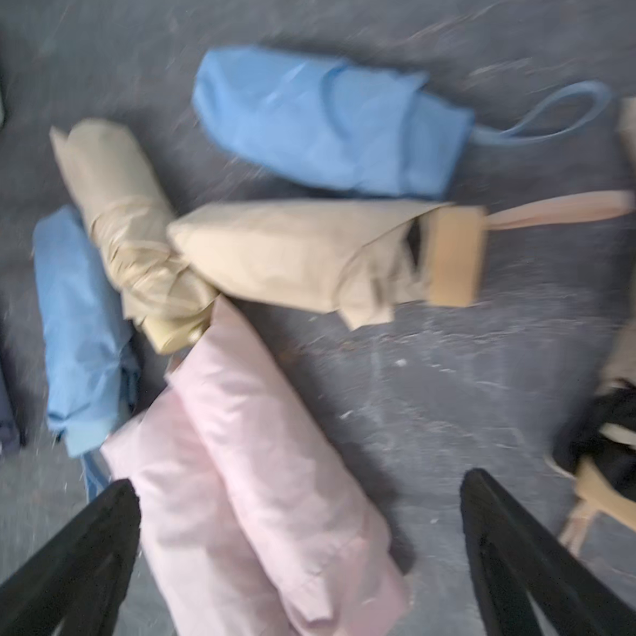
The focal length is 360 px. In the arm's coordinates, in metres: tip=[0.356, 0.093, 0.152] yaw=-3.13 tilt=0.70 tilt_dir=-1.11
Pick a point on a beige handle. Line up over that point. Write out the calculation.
Beige handle: pixel (601, 205)
Spot straight below the gripper: (374, 424)
Error right in the picture ≈ 0.120 m
Error up in the picture ≈ 0.110 m
Picture right, in the arm's axes = (cos(yaw), sin(yaw)) = (cos(-3.13), sin(-3.13)) = (-1.000, -0.012)
Picture up, in the arm's axes = (-sin(yaw), cos(yaw)) = (0.012, -1.000)
Move = error right × picture right + error up × picture up = 0.120 × (-1.000, -0.012) + 0.110 × (0.012, -1.000) = (-0.119, -0.111) m
New position = tip + move = (0.356, 0.093) + (-0.119, -0.111) = (0.237, -0.018) m
Length of the move = √((-0.119)² + (-0.111)²) = 0.163 m
Lined up already (within 0.02 m)? 0.163 ≥ 0.02, so no
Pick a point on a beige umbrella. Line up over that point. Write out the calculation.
Beige umbrella: pixel (119, 196)
Spot straight below the gripper: (374, 424)
Error right in the picture ≈ -0.171 m
Error up in the picture ≈ 0.146 m
Picture right, in the arm's axes = (cos(yaw), sin(yaw)) = (cos(-3.13), sin(-3.13)) = (-1.000, -0.012)
Picture up, in the arm's axes = (-sin(yaw), cos(yaw)) = (0.012, -1.000)
Move = error right × picture right + error up × picture up = -0.171 × (-1.000, -0.012) + 0.146 × (0.012, -1.000) = (0.173, -0.144) m
New position = tip + move = (0.356, 0.093) + (0.173, -0.144) = (0.529, -0.051) m
Length of the move = √(0.173² + (-0.144)²) = 0.225 m
Lined up already (within 0.02 m)? 0.225 ≥ 0.02, so no
